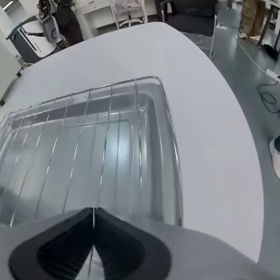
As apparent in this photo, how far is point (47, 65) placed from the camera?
0.32m

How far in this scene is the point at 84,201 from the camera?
0.389 ft

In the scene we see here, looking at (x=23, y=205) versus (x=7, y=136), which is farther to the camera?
(x=7, y=136)

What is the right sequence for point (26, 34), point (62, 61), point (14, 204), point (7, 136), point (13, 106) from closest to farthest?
point (14, 204) < point (7, 136) < point (13, 106) < point (62, 61) < point (26, 34)

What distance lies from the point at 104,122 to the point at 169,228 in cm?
13.4

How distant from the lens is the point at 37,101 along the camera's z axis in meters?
0.22

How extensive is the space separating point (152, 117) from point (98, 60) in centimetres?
21.5

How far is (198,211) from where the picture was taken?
10.9 centimetres

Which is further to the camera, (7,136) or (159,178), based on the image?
(7,136)

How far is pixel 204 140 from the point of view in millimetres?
142

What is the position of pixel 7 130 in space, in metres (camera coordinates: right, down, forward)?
(-0.257, -0.023, 0.172)

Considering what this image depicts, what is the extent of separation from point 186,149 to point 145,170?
45 millimetres

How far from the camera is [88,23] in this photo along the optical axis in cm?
216.8

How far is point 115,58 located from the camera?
0.25 meters

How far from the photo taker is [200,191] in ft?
0.38

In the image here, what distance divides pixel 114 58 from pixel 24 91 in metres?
0.27

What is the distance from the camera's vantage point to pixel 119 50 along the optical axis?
0.27 meters

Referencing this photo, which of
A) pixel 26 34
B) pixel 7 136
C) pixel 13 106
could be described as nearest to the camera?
pixel 7 136

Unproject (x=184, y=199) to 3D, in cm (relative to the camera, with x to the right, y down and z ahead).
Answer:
(4.1, 5.1, 11.5)

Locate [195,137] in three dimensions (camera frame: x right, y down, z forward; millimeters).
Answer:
(59, -2, 144)

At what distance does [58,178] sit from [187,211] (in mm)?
139

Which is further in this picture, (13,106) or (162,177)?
(13,106)

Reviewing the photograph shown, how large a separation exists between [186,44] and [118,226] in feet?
1.08
